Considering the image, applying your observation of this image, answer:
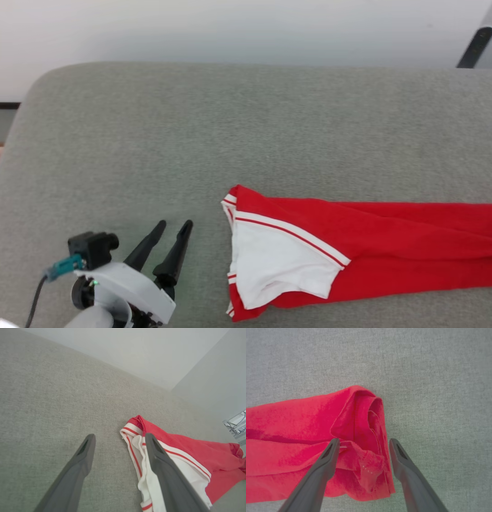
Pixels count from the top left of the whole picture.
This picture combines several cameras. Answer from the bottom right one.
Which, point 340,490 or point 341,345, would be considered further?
point 341,345

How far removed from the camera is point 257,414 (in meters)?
0.14

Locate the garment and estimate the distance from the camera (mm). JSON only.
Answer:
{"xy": [357, 425], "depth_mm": 121}

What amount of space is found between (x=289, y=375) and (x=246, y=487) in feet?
0.47

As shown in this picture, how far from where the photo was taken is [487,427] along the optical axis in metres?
0.13

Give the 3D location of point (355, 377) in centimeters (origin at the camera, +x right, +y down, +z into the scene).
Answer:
(-1.6, -5.1, 15.0)

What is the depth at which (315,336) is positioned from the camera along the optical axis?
0.544 feet

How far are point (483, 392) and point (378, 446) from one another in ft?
0.41

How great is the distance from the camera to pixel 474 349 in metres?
0.15

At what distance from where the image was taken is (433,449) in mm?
132

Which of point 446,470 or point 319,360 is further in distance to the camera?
point 319,360

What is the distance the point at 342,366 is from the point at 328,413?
6.5cm

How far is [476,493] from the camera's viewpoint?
0.12 meters

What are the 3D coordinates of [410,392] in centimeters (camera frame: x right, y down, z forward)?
(4.5, -3.1, 14.2)

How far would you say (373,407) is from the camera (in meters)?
0.13

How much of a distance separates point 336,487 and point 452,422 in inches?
5.25

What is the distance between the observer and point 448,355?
14.7 centimetres
